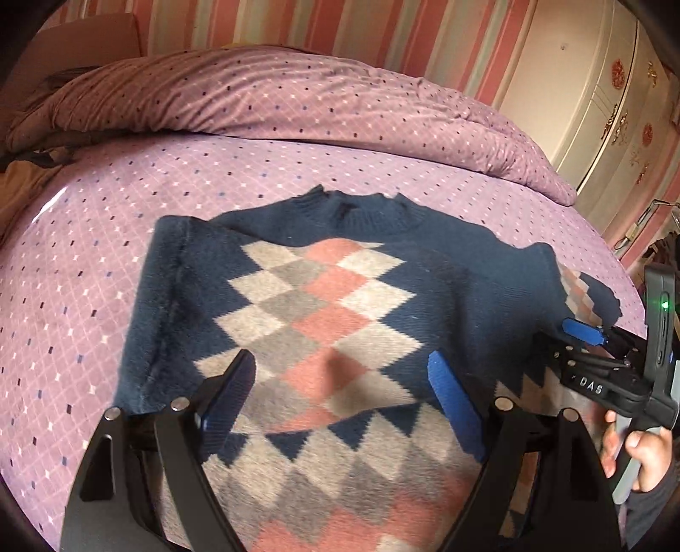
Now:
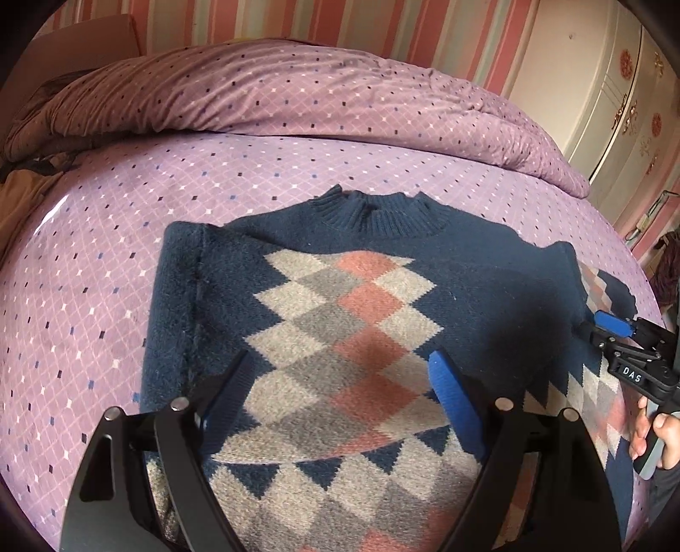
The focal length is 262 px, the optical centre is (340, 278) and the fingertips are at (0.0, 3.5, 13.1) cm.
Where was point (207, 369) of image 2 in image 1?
[178, 342]
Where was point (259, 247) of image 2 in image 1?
[236, 238]
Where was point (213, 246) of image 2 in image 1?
[195, 236]
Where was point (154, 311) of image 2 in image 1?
[139, 291]
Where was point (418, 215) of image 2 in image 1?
[394, 214]
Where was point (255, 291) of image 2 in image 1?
[229, 277]
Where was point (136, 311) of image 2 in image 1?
[127, 292]
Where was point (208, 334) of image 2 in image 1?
[183, 312]
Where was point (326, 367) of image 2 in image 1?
[283, 344]
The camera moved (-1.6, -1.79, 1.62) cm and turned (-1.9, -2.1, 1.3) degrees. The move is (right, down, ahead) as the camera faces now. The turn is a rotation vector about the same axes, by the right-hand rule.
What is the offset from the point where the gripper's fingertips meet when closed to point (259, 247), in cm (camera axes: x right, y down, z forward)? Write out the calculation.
Same point in image 1: (236, 238)
Lens distortion: too large to triangulate
Depth by eye ≈ 22.3 cm
Right of the camera ≈ -7.2 cm
Down from the camera ≈ -2.8 cm
From the fingertips = (right, down, depth) - fingertips = (-7.2, -2.8, 22.3) - (0.0, 3.5, 13.1) = (-7.2, -6.3, 9.2) cm
Between the fingers? no
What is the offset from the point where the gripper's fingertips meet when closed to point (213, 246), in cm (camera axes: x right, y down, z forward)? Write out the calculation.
Same point in image 1: (195, 236)
Lens distortion: too large to triangulate
Depth by eye ≈ 20.3 cm
Right of the camera ≈ -10.8 cm
Down from the camera ≈ -2.8 cm
From the fingertips = (right, down, depth) - fingertips = (-10.8, -2.8, 20.3) - (0.0, 3.5, 13.1) = (-10.8, -6.3, 7.2) cm
Between the fingers? no
